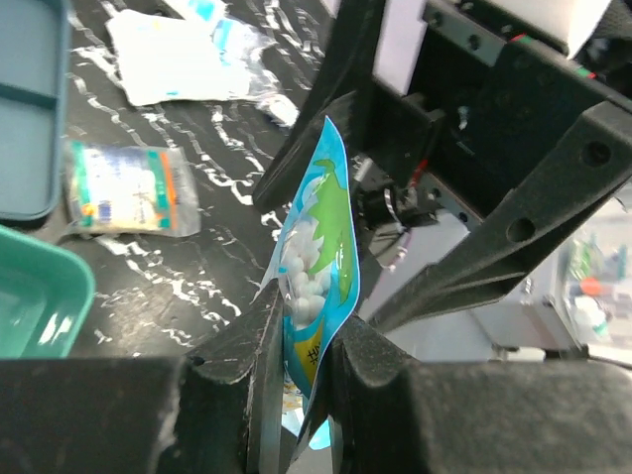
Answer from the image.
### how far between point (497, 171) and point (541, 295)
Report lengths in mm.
They're about 631 mm apart.

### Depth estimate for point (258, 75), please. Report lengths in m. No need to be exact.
Point (258, 75) sits about 0.48 m away.

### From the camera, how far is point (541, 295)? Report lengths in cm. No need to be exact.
That's 70 cm.

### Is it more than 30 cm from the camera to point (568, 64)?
No.

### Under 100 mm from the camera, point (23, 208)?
No.

